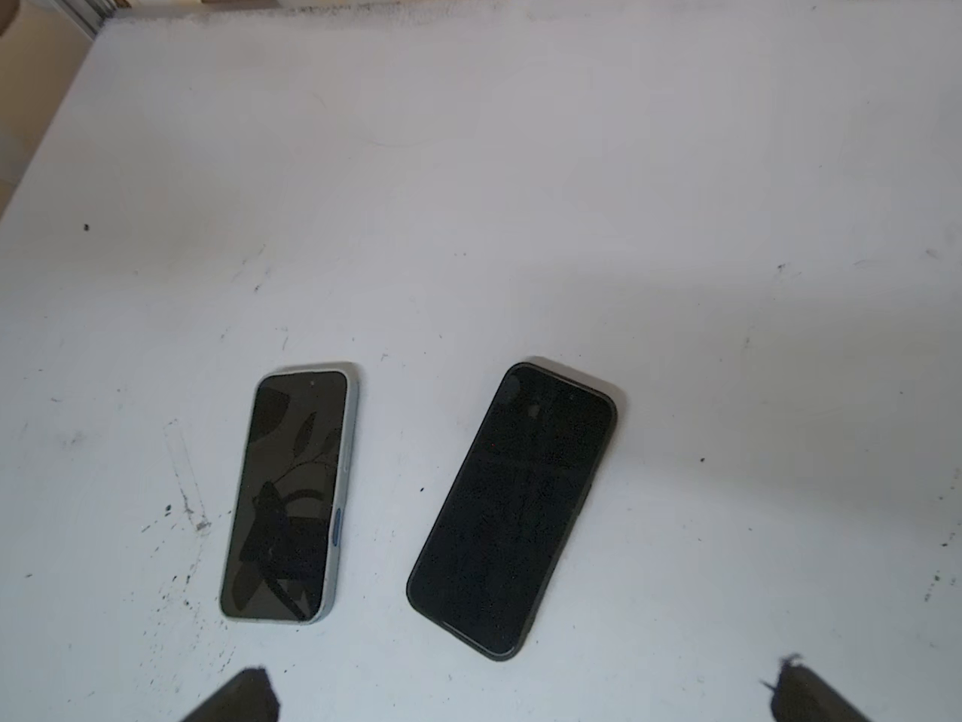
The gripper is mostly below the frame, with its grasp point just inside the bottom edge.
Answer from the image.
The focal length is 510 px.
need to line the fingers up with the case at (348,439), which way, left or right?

Left.

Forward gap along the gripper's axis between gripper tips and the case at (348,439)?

Approximately 22.5 cm.

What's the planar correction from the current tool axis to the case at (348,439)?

11.1 cm to the left, 7.6 cm down.

